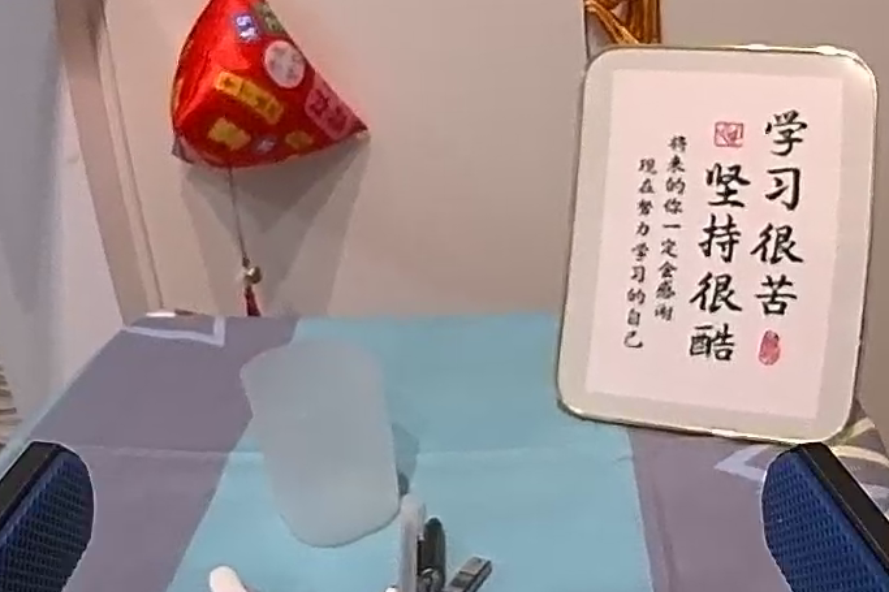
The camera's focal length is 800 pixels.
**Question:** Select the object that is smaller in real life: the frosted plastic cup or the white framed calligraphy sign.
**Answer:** frosted plastic cup

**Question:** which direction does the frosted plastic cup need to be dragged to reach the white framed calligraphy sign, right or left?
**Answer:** right

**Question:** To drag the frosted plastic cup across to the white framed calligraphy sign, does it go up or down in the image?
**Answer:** up

